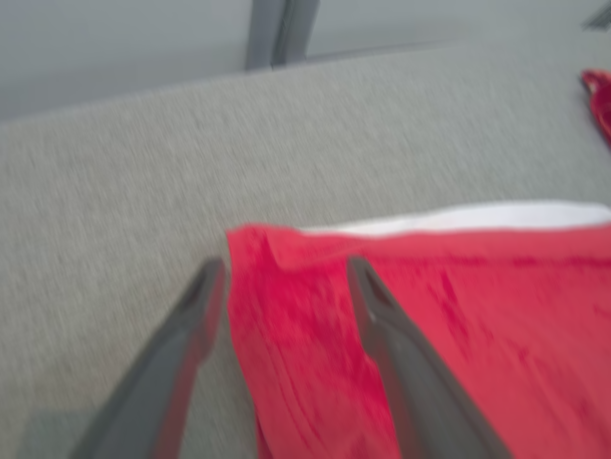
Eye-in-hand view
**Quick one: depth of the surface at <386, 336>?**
~7.7 cm

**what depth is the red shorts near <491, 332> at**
~15.7 cm

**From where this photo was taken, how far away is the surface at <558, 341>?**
~16.2 cm

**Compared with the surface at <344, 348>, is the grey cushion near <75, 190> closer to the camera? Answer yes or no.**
No

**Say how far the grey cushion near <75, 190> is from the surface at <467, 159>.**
~25.6 cm

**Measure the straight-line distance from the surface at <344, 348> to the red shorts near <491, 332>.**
~7.6 cm

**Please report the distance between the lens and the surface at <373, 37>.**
~58.6 cm

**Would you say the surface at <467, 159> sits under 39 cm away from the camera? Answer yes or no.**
Yes

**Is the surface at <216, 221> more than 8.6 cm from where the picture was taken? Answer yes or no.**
Yes

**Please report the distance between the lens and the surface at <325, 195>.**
~19.5 cm

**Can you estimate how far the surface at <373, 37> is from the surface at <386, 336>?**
~64.9 cm

